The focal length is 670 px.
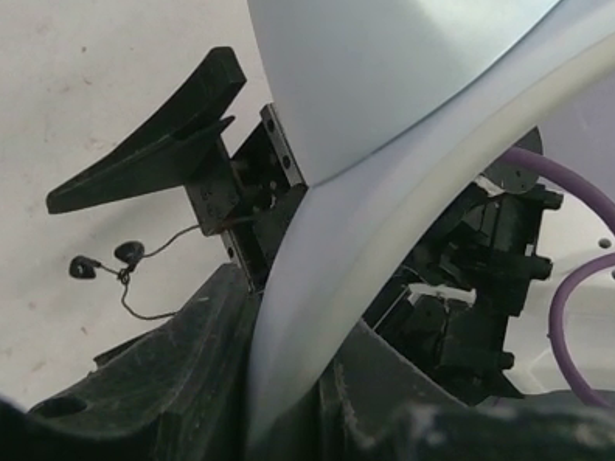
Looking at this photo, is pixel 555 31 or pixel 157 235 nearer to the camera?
pixel 555 31

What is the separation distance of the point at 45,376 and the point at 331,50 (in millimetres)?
475

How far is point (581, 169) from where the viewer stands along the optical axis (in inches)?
30.76

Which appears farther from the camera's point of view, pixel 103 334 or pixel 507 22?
pixel 103 334

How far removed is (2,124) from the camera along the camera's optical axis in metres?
0.517

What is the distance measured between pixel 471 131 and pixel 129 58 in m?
0.559

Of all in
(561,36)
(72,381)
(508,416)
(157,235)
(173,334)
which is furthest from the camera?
(157,235)

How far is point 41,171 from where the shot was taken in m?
0.525

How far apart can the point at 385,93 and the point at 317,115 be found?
0.038 feet

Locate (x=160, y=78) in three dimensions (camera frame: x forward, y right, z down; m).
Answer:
(0.601, -0.132, -0.138)

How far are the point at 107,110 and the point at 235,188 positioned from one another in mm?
274

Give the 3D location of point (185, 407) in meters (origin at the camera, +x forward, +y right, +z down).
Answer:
(0.074, -0.013, 0.019)

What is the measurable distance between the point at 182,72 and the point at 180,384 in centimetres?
56.6

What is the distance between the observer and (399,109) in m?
0.080

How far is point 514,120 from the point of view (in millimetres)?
77

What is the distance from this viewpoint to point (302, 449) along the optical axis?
0.308 ft

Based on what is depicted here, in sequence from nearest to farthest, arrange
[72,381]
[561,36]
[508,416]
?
[508,416], [561,36], [72,381]

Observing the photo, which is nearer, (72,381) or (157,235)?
(72,381)

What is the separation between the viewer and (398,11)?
76 millimetres

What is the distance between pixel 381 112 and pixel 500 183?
0.810 ft

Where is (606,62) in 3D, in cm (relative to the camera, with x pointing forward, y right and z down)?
(7.5, 3.4, -1.9)

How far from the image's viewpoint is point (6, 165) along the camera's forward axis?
51.3 centimetres

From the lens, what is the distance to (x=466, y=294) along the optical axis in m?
0.404
